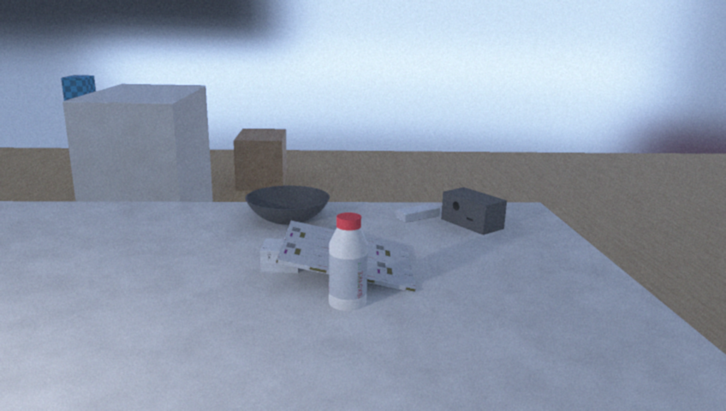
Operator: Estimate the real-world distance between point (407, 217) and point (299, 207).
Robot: Approx. 203 mm.
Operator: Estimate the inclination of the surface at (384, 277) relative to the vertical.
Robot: Approx. 79°.
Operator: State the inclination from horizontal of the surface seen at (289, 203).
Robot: Approx. 40°.
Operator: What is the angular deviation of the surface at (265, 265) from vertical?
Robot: Approx. 0°.
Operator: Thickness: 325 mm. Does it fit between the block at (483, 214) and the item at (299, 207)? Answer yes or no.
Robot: No.
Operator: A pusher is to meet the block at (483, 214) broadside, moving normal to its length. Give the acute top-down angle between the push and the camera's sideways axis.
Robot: Approx. 38°.
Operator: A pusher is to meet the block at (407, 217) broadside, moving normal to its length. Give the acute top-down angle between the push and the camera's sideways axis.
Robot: Approx. 58°.
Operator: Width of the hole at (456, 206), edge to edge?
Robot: Approx. 17 mm.
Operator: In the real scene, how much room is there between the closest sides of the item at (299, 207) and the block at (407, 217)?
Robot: Approx. 122 mm.
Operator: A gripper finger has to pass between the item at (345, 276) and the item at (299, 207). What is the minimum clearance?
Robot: Approx. 240 mm.
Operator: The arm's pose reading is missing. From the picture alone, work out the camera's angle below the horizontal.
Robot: Approx. 18°.
